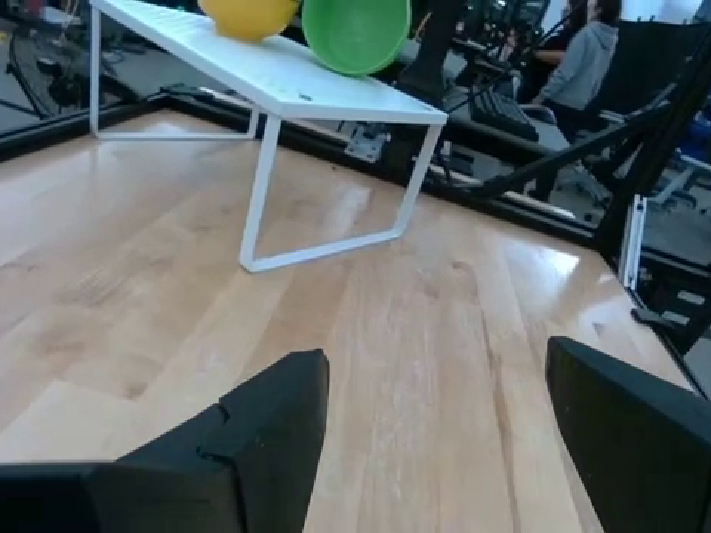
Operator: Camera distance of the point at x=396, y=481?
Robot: About 28.8 cm from the camera.
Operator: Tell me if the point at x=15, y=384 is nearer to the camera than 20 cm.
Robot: no
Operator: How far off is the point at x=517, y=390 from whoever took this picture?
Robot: Depth: 39.3 cm.
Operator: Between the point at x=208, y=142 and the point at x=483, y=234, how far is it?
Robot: Somewhere around 40.9 cm.
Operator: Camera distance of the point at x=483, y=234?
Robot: About 67.6 cm.
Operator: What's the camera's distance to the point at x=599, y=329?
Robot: I'd say 52.5 cm.
